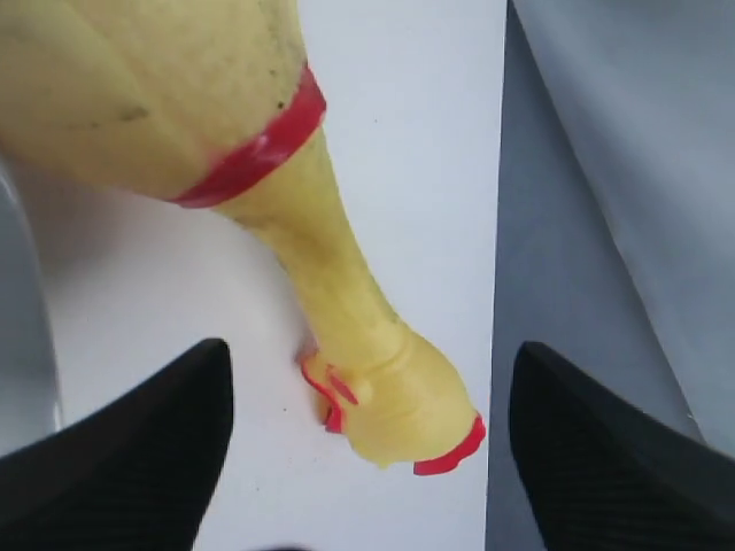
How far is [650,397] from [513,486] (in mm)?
155

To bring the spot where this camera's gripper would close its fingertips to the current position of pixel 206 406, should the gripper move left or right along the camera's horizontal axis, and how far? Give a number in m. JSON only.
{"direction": "left", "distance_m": 0.030}

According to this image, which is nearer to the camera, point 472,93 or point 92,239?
point 92,239

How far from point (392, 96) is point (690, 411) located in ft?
1.352

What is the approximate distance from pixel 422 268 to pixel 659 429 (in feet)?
0.674

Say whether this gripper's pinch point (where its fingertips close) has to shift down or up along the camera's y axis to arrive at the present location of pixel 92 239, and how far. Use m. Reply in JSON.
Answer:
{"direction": "up", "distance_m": 0.037}

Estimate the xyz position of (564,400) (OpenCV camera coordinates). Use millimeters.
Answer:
(32, 24, 93)

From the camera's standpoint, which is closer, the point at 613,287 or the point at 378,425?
the point at 378,425

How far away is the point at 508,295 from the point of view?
2.001 ft

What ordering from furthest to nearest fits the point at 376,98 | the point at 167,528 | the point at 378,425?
the point at 376,98 > the point at 378,425 > the point at 167,528

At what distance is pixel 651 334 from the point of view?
522 millimetres

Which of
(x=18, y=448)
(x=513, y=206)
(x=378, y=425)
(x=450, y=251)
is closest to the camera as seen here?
(x=18, y=448)

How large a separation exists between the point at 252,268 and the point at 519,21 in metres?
0.427

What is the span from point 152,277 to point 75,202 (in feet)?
0.094

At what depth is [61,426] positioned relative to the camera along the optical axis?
0.439ft

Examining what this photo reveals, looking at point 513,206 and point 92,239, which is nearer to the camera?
point 92,239

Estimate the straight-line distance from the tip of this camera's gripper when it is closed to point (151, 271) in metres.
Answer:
0.080

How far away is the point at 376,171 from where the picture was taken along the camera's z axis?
0.828 feet

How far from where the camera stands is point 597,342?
553mm

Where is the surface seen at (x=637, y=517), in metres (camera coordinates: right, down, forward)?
(0.033, 0.032, 0.069)

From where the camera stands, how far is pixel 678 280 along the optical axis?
500 mm

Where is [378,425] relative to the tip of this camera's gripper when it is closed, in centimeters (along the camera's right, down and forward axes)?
(0.3, 2.7, 8.0)

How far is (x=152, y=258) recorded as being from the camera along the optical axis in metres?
0.161

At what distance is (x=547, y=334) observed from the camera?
0.584 metres

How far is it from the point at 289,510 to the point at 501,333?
17.19 inches

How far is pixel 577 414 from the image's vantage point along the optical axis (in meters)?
0.089

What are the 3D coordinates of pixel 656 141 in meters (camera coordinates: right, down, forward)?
(0.251, -0.096, 0.493)
